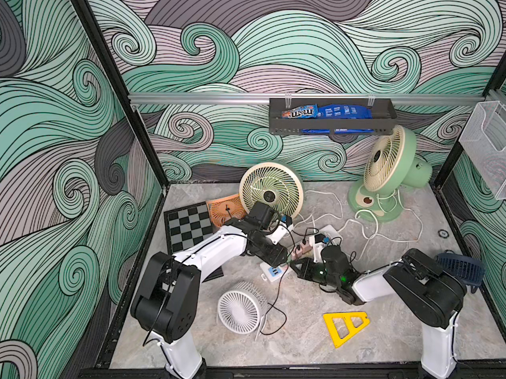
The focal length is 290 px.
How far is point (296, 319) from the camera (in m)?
0.869
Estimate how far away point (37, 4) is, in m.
0.657
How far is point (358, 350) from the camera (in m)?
0.811
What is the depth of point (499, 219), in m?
0.931
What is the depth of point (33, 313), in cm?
63.9
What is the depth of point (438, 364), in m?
0.612
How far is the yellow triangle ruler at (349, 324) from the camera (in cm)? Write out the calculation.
Actual size ≈ 13.2 cm
Opposite edges: (328, 331), (370, 317)
Size in the image = √((370 − 328)² + (331 − 317)²) = 44 px
Distance from the camera = focal length × actual size ÷ size in the image = 290 × 13.2 ÷ 44 = 87.0 cm
